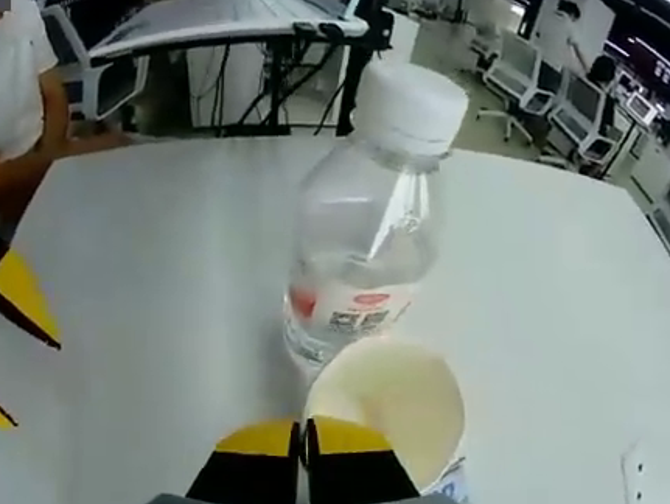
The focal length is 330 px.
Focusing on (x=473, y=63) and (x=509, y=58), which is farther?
(x=473, y=63)

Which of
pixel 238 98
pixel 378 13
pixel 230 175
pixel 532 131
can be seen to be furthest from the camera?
pixel 532 131

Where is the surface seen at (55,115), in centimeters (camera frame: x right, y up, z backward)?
(-56.9, 30.2, -45.7)

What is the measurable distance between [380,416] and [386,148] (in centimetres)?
10.5

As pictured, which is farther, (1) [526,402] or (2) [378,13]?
(2) [378,13]

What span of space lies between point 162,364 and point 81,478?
96mm

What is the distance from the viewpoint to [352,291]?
0.383 ft

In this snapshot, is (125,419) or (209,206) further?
(209,206)

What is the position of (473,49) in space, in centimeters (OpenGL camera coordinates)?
(200.5, 281.2, -365.8)

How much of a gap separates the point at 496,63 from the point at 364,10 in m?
2.864

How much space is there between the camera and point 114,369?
16.5cm

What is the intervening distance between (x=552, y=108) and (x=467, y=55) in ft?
7.303

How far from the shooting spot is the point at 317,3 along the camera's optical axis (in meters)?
0.299

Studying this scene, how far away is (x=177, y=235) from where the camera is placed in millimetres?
243

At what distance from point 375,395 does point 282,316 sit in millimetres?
103

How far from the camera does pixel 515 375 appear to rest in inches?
8.70

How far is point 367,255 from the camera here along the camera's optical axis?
107mm

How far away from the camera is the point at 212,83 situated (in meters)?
1.458

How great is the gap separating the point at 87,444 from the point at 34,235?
0.205 m

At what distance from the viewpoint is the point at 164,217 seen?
253mm

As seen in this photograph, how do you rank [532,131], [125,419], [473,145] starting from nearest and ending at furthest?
[125,419]
[473,145]
[532,131]

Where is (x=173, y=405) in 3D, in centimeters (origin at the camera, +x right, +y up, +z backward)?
(-9.4, -9.1, -16.2)

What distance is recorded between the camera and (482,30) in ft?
11.566
